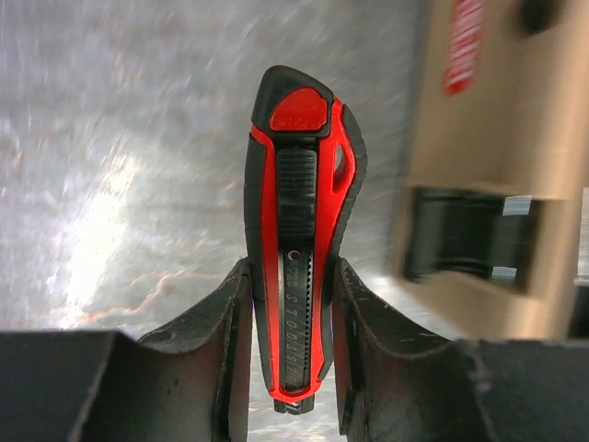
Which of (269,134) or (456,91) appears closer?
(269,134)

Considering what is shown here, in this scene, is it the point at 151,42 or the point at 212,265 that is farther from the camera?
the point at 212,265

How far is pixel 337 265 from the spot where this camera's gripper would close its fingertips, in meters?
0.026

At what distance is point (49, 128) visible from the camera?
0.251 meters

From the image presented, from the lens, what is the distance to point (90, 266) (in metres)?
0.275

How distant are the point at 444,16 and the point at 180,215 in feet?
0.868

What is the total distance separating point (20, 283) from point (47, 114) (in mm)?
124

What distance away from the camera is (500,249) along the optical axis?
0.197m

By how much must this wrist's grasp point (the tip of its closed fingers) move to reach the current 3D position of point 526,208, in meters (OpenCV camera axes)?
(0.121, -0.027, 0.039)

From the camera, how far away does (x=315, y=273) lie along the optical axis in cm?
13.0

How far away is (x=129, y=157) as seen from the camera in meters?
0.270

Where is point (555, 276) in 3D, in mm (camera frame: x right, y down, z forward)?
(128, 27, 179)

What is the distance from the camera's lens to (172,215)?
287 millimetres

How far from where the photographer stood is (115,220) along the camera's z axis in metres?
0.275

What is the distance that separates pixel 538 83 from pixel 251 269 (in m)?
0.166

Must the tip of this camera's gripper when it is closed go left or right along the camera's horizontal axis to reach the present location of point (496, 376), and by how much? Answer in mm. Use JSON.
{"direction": "right", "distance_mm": 19}

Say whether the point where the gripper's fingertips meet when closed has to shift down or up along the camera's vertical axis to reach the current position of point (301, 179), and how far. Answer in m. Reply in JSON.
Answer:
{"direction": "up", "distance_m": 0.033}

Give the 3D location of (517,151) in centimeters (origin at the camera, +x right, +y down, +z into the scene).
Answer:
(11.4, -3.7, 18.7)

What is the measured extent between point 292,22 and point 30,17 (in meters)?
0.181

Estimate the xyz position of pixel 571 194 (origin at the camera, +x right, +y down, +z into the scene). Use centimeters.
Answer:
(13.0, -1.3, 17.2)

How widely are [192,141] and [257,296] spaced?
0.692 ft

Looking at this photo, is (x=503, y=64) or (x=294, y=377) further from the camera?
(x=503, y=64)

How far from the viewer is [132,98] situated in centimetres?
26.3

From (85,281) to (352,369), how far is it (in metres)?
0.289

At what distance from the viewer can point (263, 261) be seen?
126 millimetres

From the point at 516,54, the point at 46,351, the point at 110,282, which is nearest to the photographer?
the point at 46,351

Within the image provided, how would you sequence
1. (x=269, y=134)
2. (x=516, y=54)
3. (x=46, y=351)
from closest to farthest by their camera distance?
(x=46, y=351) → (x=269, y=134) → (x=516, y=54)
